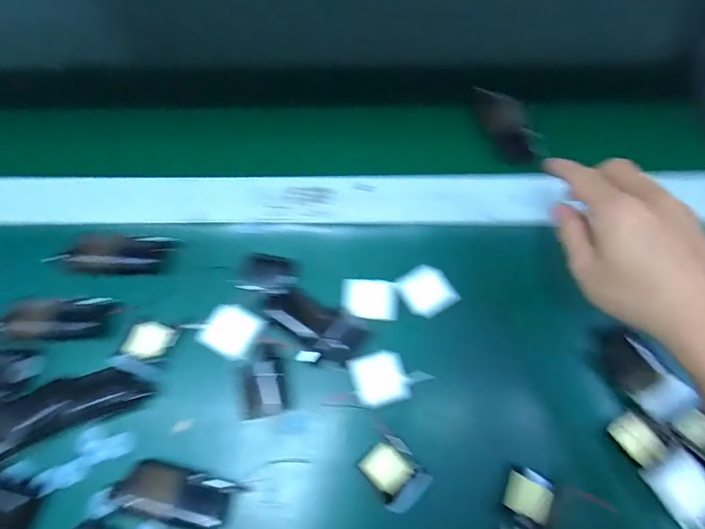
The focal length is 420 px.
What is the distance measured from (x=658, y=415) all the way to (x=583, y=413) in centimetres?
5.0

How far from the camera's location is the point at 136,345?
35.6 cm

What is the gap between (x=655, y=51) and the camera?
0.89 metres

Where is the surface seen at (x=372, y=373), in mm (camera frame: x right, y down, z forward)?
(16, 86, 328)

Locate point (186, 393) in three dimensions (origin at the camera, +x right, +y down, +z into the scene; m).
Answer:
(-0.138, 0.107, 0.345)

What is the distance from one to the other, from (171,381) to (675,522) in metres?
0.40

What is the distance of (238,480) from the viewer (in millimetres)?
330

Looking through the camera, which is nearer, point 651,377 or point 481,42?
point 651,377

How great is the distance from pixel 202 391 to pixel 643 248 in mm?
332

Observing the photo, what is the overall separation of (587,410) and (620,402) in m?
0.03

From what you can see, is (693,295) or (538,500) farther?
(538,500)

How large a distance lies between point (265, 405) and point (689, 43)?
108.0cm

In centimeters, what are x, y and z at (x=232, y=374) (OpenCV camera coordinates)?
(-10.0, 9.1, 34.5)

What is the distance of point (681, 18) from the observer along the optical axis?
843 mm

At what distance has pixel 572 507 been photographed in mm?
324

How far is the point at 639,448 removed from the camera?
12.47 inches

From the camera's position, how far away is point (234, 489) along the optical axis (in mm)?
327

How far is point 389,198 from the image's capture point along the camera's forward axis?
1.310ft

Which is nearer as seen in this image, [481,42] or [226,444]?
[226,444]

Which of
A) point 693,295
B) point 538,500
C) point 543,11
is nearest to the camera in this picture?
point 693,295

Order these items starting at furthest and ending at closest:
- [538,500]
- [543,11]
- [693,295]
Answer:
[543,11]
[538,500]
[693,295]

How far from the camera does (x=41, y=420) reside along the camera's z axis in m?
0.33

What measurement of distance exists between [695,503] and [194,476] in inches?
14.41
